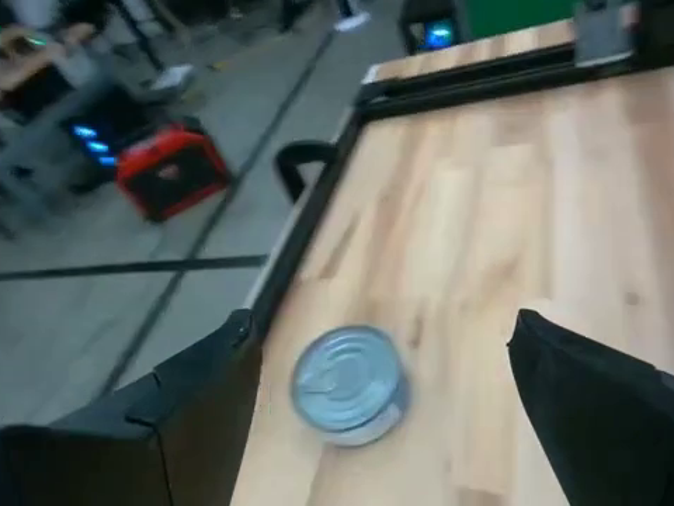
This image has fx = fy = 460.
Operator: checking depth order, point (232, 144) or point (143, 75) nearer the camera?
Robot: point (232, 144)
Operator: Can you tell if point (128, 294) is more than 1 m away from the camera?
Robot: yes
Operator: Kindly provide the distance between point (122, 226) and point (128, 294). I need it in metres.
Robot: 0.71 m
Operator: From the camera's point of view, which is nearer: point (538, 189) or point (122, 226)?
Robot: point (538, 189)
